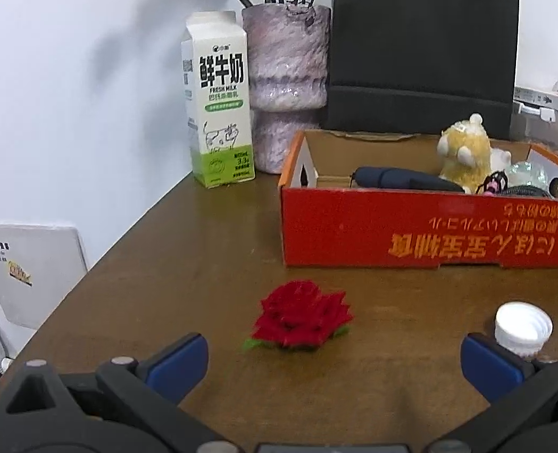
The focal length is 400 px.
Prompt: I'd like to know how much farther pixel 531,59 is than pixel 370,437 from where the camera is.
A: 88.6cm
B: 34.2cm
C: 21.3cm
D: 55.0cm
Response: B

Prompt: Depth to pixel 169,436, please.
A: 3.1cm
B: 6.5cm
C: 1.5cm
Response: B

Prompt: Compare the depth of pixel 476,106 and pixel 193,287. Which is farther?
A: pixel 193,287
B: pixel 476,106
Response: B

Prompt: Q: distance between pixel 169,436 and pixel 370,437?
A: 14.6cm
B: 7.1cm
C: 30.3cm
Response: A

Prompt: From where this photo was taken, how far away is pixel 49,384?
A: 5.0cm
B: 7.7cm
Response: B

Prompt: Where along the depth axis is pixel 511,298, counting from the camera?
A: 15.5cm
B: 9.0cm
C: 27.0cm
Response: C

